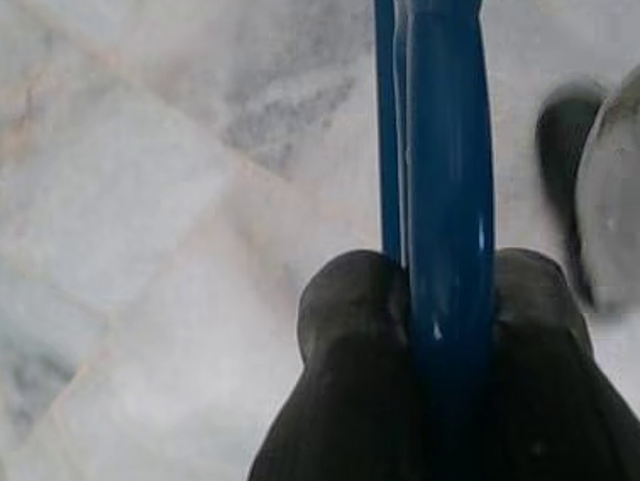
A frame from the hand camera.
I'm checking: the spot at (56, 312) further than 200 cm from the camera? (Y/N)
N
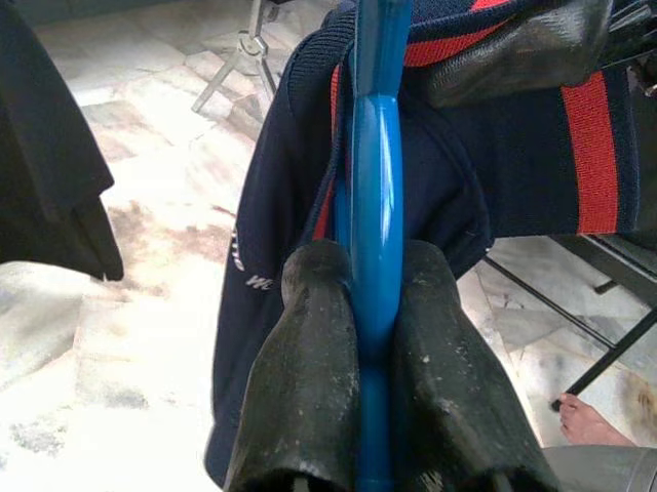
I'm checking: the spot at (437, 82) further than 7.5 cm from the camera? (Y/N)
Y
